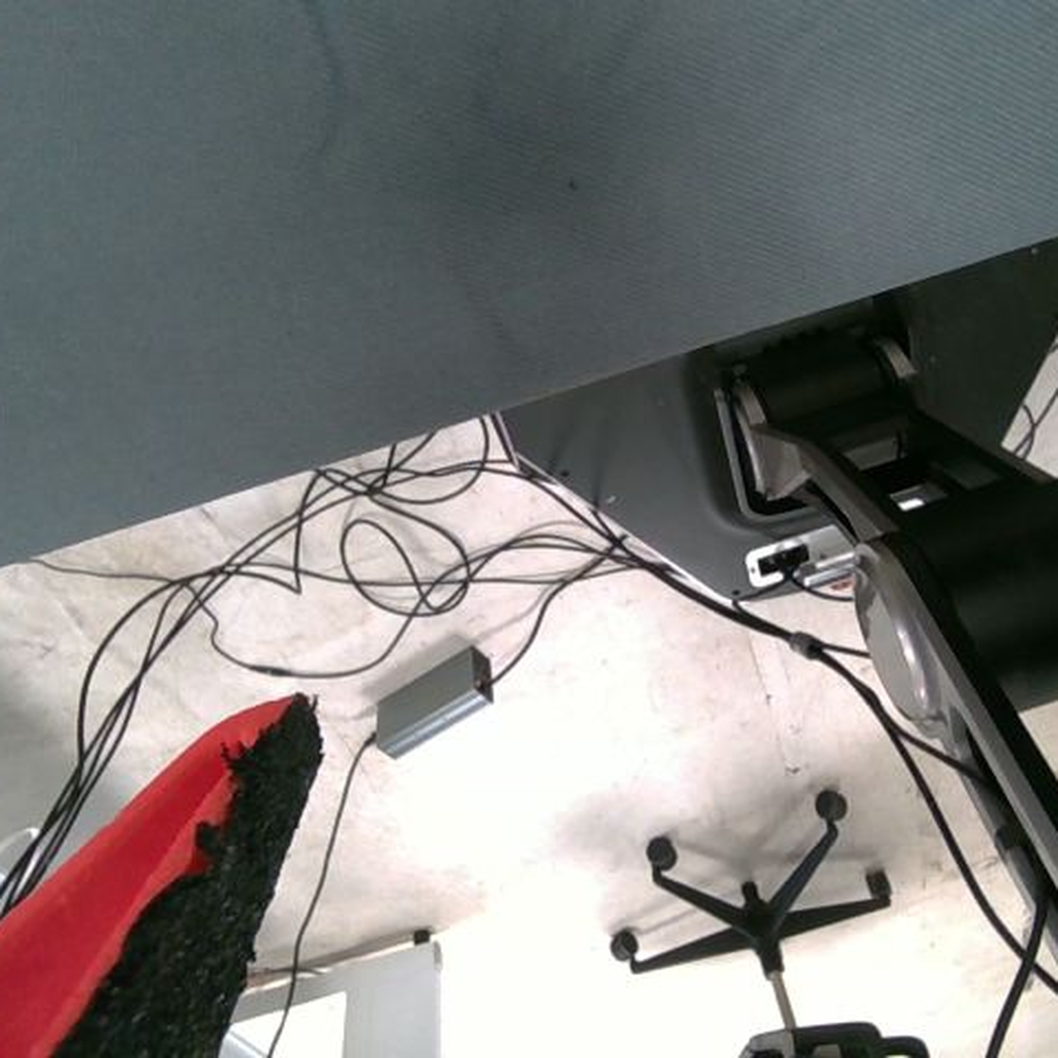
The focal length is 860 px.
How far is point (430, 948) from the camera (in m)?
1.94
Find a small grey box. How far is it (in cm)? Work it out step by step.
Position in the image: (448, 693)
Opposite edges: (378, 734), (490, 668)
Size in pixels = √((490 − 378)² + (734 − 668)²) = 130 px
Physical size ≈ 22.7 cm
Depth = focal length × physical size ÷ size in pixels = 860 × 22.7 ÷ 130 = 150.2 cm
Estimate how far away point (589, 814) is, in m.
1.77
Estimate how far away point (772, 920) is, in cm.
198.5
